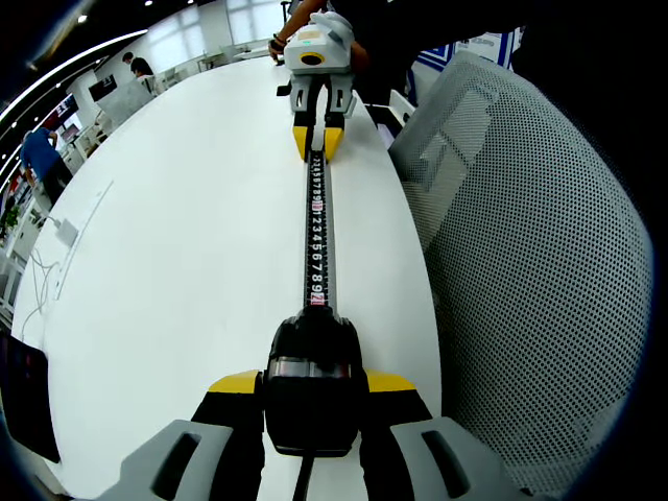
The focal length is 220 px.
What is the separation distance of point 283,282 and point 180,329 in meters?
0.113

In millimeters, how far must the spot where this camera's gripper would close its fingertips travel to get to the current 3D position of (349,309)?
69

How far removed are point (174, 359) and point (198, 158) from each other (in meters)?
0.326

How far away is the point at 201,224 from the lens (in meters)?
0.234

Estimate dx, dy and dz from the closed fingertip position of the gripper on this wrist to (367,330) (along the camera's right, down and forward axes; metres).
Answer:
(0.032, -0.005, 0.054)

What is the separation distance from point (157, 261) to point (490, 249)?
35.4cm

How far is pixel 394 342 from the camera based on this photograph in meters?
0.163

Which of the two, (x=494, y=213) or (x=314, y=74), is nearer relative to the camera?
(x=494, y=213)

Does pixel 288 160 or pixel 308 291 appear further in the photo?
pixel 288 160

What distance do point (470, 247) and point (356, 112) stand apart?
1.148ft

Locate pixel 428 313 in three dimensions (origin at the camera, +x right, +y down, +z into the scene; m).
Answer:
(0.090, 0.043, 0.173)

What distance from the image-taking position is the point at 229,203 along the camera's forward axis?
9.76 inches

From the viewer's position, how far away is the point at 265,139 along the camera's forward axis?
32.2cm

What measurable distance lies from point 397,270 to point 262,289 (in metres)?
0.122

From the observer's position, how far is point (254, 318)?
0.583 feet

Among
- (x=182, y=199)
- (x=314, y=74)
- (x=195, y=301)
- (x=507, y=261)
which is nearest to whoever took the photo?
(x=507, y=261)

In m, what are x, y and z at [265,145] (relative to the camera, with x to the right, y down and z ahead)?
(-0.092, -0.187, 0.310)

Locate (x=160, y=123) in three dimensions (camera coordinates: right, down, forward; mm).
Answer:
(-573, -490, 503)

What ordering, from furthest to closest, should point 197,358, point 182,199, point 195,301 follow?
1. point 182,199
2. point 195,301
3. point 197,358

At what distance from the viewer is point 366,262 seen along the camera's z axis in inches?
7.86

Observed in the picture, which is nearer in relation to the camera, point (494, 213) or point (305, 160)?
point (494, 213)

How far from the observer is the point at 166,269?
0.675ft

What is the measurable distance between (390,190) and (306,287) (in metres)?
0.154

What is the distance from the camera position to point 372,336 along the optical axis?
0.167 metres

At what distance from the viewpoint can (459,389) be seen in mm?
146

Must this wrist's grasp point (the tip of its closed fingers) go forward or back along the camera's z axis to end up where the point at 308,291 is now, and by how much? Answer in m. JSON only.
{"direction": "forward", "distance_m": 0.069}

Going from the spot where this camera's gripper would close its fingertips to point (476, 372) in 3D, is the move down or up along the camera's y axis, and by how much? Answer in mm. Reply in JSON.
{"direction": "down", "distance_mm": 35}
